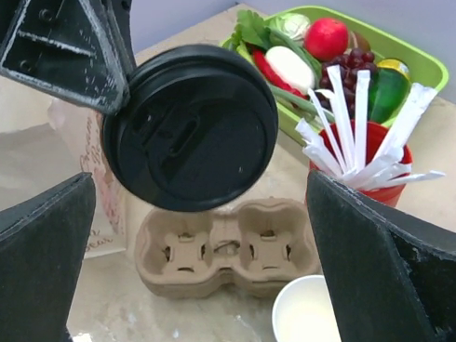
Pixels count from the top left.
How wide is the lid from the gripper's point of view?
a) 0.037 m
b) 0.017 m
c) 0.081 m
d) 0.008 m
c)
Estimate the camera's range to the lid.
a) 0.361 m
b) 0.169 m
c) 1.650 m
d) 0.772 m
b)
